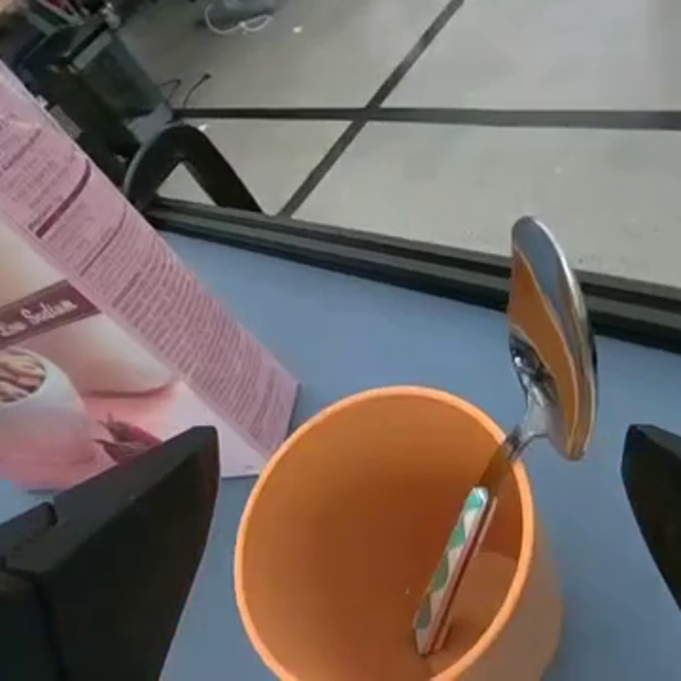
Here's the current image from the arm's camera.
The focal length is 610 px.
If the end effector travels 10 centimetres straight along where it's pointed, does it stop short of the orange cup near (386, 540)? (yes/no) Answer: no
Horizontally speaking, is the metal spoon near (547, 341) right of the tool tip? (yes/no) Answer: yes
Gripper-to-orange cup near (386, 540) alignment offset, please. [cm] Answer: left: 0.3 centimetres, down: 7.1 centimetres
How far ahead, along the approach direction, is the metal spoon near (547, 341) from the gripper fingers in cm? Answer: roughly 0.6 centimetres
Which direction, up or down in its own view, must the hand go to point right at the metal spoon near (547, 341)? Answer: up
